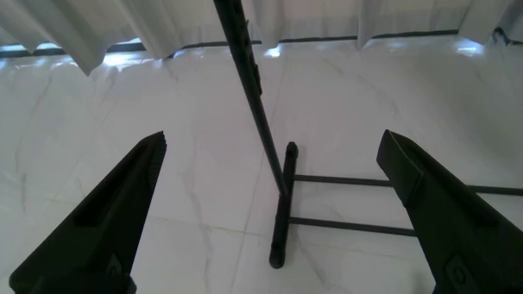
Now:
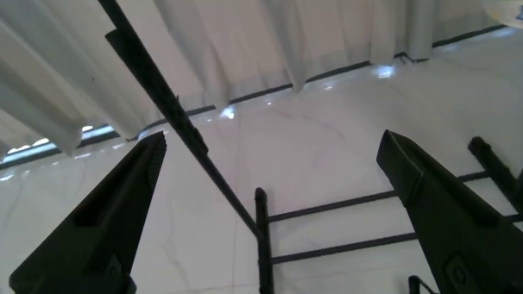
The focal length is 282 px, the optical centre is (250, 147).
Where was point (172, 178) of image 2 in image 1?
[202, 108]
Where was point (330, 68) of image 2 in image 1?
[405, 28]
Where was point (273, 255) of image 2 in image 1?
[292, 214]
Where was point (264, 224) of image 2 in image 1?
[290, 181]
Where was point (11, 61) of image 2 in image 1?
out of view
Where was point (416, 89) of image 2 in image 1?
[501, 77]
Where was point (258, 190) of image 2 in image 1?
[291, 144]
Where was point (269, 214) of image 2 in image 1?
[297, 172]
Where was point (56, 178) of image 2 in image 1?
[85, 80]
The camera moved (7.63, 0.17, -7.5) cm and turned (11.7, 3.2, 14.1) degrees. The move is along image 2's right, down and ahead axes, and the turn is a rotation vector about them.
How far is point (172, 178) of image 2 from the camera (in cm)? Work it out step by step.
In image 1: (202, 108)
Lens distortion: small
Without the rotation = (202, 108) rotated by (-11.7, -3.2, -14.1) degrees = (185, 180)
Parallax in x = 185 − 172 = 13 px
Pixels from centre = 185 − 250 = -65 px
Depth = (focal length × move right − pixels from centre × move ahead) ÷ parallax = (282 × 7.63 − (-65) × (-7.5)) ÷ 13 = (2151.66 − 487.5) ÷ 13 = 1664.16 ÷ 13 = 128.0 cm
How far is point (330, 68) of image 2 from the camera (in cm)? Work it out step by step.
In image 1: (405, 28)
Lens distortion: small
Without the rotation = (405, 28) rotated by (-11.7, -3.2, -14.1) degrees = (352, 64)
Parallax in x = 352 − 330 = 22 px
Pixels from centre = 352 − 250 = 102 px
Depth = (focal length × move right − pixels from centre × move ahead) ÷ parallax = (282 × 7.63 − 102 × (-7.5)) ÷ 22 = (2151.66 − (-765)) ÷ 22 = 2916.66 ÷ 22 = 132.6 cm
